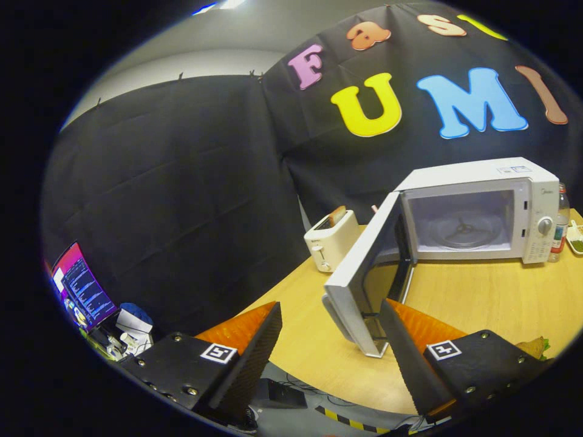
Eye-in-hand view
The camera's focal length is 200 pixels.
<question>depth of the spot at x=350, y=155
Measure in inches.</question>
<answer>approximately 32.9 inches</answer>
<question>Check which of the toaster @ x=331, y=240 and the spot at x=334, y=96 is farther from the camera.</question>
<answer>the spot at x=334, y=96</answer>
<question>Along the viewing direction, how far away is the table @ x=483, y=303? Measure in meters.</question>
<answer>approximately 0.210 meters</answer>
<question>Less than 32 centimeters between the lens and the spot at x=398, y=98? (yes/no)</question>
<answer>no</answer>
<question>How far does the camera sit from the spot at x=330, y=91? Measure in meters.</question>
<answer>approximately 0.753 meters</answer>
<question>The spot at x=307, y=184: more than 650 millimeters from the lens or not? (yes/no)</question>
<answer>yes</answer>
